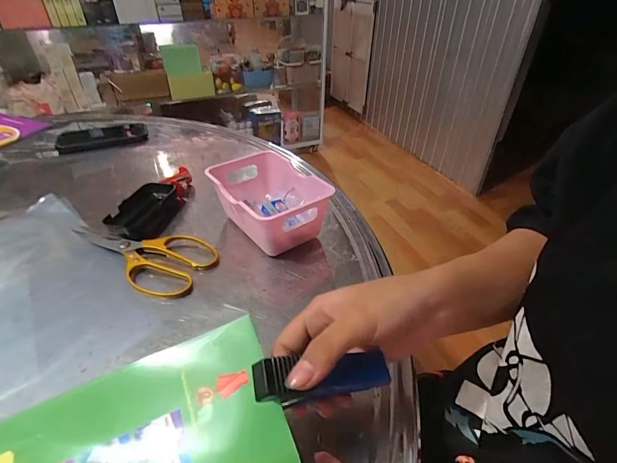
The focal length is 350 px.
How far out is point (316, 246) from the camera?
1.419ft

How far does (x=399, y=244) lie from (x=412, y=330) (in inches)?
60.49

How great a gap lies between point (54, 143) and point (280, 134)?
5.291 feet

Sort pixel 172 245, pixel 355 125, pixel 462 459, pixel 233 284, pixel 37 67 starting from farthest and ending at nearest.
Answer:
pixel 355 125 > pixel 37 67 > pixel 172 245 > pixel 233 284 > pixel 462 459

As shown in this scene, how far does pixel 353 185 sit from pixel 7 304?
1.878 m

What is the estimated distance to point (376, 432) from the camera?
30.4cm

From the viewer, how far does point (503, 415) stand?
235 mm

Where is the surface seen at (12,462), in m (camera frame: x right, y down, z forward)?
(-0.171, 0.133, 0.202)

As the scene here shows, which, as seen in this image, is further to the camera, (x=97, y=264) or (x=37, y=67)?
(x=37, y=67)

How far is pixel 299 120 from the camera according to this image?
7.076 ft

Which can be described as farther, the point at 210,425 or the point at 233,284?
the point at 233,284

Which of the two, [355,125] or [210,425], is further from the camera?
[355,125]

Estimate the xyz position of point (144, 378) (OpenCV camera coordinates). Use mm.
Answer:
(-103, 92, 220)

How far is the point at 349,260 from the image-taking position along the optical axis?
412 millimetres

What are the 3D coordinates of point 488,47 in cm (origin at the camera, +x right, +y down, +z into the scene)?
(103.8, -105.5, 199.1)

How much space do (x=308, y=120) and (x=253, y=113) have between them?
35.5 centimetres

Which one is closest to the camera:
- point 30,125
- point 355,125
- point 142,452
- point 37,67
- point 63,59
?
point 142,452

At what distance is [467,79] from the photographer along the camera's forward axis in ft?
6.764

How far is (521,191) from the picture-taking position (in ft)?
6.054

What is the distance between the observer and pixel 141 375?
221 millimetres

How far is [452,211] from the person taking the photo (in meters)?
1.750

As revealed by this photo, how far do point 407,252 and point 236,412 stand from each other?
1.582m

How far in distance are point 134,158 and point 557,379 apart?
715 mm
